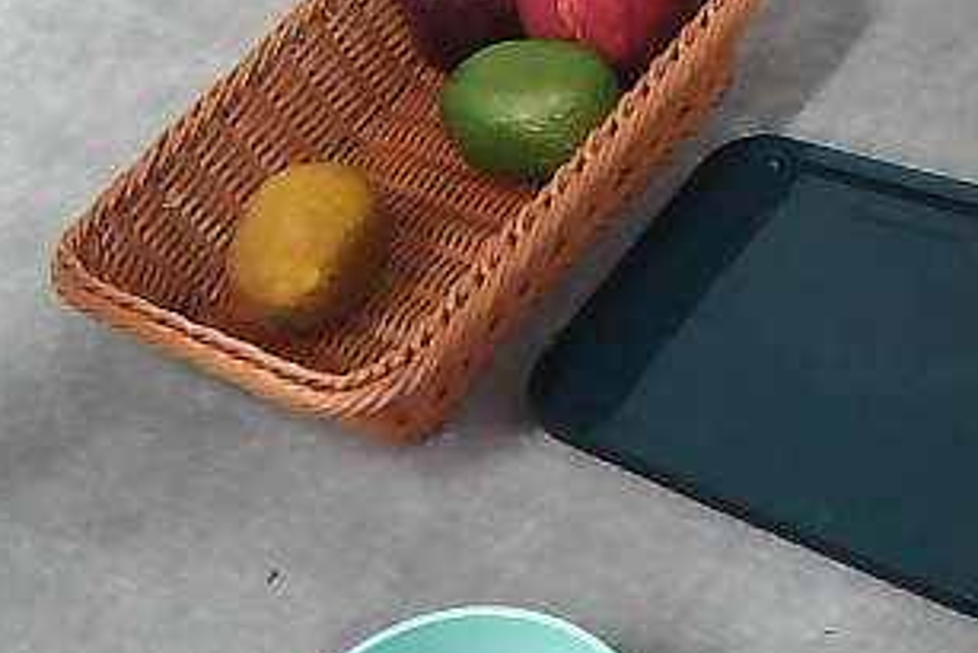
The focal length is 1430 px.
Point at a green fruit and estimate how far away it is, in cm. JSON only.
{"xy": [524, 103], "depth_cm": 55.3}
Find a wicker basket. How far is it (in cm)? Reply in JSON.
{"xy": [339, 87], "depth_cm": 63.5}
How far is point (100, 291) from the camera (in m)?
0.549
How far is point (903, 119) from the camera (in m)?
0.567
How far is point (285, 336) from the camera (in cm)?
57.9
